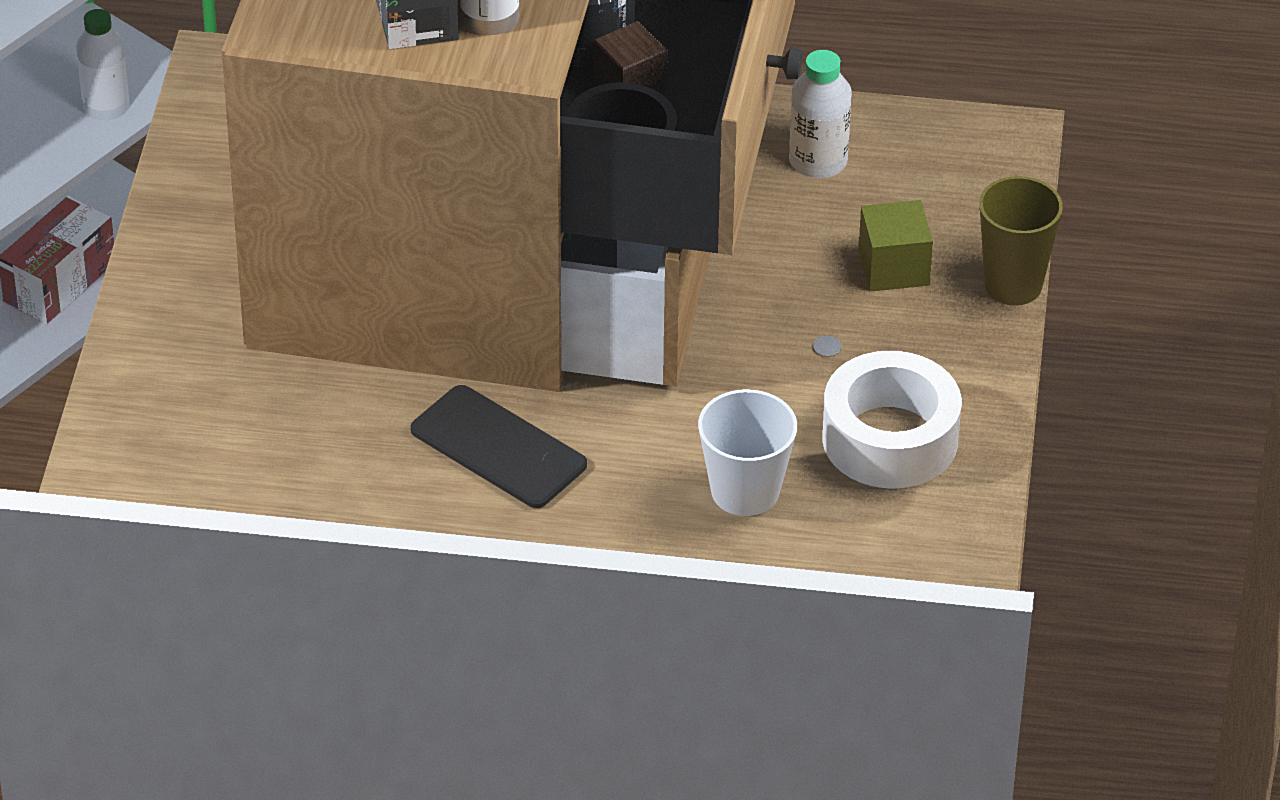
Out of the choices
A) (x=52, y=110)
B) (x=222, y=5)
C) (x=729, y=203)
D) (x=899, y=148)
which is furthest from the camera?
(x=222, y=5)

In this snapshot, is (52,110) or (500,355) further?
(52,110)

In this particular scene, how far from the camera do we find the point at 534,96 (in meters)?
3.63

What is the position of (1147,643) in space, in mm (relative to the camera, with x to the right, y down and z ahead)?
(548, 263, 4909)

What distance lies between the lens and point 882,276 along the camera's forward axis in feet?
12.93

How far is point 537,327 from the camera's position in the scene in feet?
12.51

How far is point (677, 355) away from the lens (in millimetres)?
3827

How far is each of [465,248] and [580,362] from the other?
0.534 ft

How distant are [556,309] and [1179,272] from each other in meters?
1.68

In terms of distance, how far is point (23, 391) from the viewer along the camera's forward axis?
5.16 meters

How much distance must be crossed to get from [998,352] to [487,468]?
1.508 ft

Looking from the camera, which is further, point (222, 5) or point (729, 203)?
point (222, 5)

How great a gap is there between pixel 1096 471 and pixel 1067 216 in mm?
416

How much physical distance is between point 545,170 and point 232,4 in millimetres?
2020

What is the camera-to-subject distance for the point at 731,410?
3.76 m

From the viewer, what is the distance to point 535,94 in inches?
142.85

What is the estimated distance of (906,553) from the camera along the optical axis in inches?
147.13

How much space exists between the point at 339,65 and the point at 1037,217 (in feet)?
2.16

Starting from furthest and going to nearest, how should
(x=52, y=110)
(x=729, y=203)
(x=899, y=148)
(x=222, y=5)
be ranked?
(x=222, y=5) > (x=52, y=110) > (x=899, y=148) > (x=729, y=203)

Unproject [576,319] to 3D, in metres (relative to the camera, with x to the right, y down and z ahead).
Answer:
(-0.053, -0.068, 3.821)

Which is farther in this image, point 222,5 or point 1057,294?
point 222,5

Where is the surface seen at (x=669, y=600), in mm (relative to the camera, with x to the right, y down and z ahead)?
(23, 155, 3520)

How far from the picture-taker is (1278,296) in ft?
17.34
